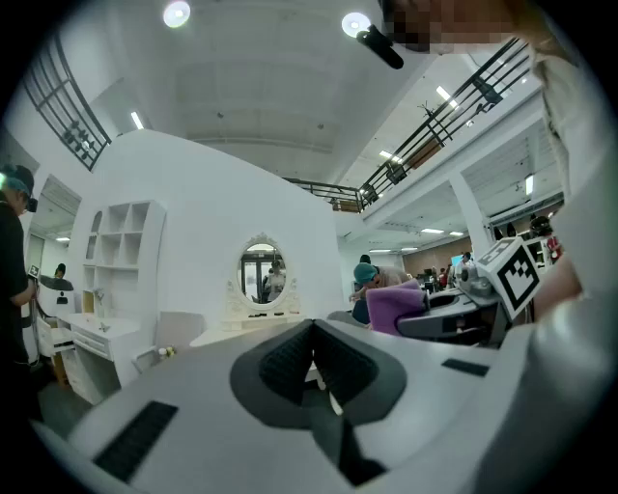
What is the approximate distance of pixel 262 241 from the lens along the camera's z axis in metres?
1.343

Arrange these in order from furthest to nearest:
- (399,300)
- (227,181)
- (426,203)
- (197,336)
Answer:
1. (426,203)
2. (227,181)
3. (197,336)
4. (399,300)

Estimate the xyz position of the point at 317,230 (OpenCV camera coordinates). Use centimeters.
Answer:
(8.8, -18.8, 156.9)

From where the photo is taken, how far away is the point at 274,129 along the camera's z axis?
11.648 feet

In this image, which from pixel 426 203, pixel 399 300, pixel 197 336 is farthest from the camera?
pixel 426 203

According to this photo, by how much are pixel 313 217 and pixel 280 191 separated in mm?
477

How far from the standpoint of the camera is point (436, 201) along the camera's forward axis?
2.405 m

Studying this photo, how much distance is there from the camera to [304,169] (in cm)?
498.8

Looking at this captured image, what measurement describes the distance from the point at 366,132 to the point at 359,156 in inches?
32.29

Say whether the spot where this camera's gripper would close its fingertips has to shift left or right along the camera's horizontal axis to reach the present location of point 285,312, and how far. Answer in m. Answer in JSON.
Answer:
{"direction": "left", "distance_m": 0.222}

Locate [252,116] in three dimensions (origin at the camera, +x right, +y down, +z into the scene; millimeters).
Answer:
(-1566, -3643, 3076)

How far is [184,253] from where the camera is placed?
44.70 inches

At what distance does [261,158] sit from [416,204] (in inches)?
191.18

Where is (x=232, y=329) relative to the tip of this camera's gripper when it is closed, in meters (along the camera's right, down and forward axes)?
(-0.616, 0.599, 0.878)

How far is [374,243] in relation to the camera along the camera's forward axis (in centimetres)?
504.5

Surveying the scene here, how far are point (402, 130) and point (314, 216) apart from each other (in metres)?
3.949

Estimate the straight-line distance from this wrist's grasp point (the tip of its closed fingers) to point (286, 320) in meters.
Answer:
1.190

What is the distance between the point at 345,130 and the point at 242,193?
12.532ft

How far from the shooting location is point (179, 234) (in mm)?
1151

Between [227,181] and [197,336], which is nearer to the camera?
[197,336]

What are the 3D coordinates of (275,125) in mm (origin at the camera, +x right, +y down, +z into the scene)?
(-960, -3502, 3424)

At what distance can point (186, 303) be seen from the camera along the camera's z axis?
103.8 centimetres

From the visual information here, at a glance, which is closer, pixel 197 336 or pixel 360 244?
pixel 197 336

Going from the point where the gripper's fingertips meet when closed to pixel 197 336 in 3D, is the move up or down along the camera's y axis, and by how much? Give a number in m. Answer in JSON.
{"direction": "down", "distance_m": 0.702}

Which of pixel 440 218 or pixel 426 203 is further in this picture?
pixel 440 218

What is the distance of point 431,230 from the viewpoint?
3.646m

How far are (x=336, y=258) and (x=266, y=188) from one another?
43.22 inches
